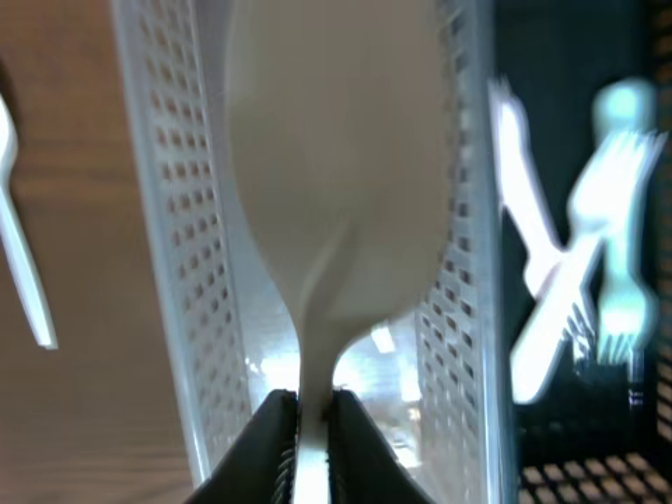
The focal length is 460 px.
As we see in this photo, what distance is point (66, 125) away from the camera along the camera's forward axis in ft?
0.78

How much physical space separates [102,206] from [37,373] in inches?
4.47

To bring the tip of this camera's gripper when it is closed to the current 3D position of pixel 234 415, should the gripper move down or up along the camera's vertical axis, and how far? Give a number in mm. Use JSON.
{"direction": "down", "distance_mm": 53}

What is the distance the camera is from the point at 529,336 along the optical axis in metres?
0.27

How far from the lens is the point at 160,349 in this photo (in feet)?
0.88

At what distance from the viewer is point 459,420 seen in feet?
0.71

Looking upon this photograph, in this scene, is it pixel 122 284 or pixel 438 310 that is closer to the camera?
pixel 438 310

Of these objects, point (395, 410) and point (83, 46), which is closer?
point (83, 46)

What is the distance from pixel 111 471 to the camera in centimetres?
28.1

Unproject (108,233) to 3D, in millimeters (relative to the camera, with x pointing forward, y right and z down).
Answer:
(251, -130, -11)

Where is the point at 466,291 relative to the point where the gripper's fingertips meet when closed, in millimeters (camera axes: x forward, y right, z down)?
(92, 60, -18)

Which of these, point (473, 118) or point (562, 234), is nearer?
point (473, 118)

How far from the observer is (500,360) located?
182mm

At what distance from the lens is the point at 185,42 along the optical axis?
0.21 m

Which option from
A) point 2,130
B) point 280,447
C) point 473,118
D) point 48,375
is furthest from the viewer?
point 48,375

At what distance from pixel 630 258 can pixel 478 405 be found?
0.14 meters

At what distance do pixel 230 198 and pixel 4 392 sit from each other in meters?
0.19

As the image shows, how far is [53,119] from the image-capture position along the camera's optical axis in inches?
9.34

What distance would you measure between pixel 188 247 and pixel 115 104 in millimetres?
105

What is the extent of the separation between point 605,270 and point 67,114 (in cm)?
31.1

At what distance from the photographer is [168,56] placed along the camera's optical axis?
0.619 feet

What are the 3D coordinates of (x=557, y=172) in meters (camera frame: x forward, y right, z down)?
(0.256, 0.121, -0.043)

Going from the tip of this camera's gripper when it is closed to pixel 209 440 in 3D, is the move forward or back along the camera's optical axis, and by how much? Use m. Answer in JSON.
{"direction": "forward", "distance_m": 0.096}

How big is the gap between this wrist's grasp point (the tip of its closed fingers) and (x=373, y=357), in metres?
0.18

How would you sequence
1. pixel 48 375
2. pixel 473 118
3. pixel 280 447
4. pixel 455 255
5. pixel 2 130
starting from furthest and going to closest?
pixel 48 375, pixel 2 130, pixel 455 255, pixel 473 118, pixel 280 447

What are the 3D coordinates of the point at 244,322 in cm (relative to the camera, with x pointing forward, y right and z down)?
(26.4, -5.4, 4.1)
